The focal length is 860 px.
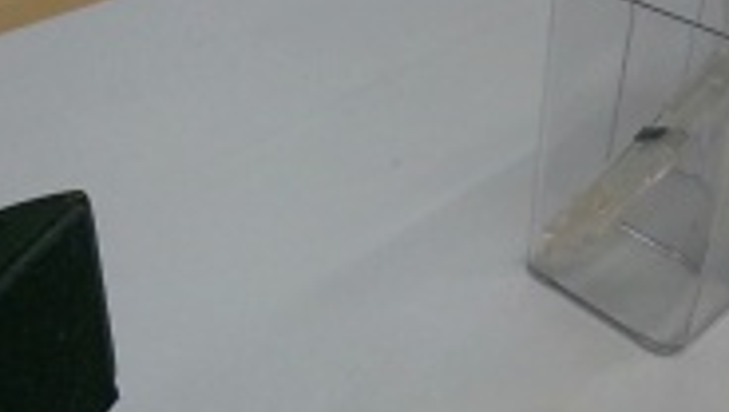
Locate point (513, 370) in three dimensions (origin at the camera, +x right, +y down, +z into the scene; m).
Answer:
(0.044, 0.049, 0.249)

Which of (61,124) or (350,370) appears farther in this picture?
(61,124)

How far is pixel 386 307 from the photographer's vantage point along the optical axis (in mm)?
274

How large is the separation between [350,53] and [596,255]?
19.4 centimetres

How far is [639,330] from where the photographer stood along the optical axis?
258mm

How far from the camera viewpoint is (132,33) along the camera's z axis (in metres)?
0.44

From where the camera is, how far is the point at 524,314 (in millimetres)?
268

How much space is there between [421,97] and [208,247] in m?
0.13

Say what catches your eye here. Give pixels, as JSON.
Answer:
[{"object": "clear box", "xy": [647, 287]}]

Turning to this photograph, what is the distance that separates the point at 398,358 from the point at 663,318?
0.08 m

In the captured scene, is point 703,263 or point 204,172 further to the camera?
point 204,172

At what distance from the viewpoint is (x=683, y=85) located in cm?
20.4

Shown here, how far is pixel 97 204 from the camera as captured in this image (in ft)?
1.06

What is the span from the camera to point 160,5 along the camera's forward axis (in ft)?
1.51

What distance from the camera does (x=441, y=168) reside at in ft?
1.10

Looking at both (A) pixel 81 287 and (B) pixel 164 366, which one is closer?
(A) pixel 81 287

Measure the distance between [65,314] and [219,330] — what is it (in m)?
0.19

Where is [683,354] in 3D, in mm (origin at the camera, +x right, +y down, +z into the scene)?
(96, 45, 251)
